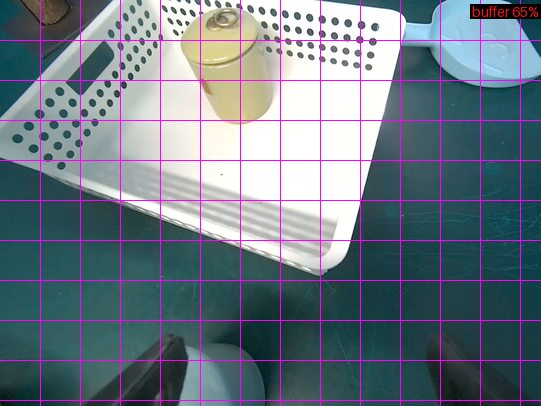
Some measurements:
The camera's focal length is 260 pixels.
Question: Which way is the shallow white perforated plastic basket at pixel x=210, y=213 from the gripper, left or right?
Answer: left

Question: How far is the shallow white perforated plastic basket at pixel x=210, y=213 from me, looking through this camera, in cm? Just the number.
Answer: 28.7

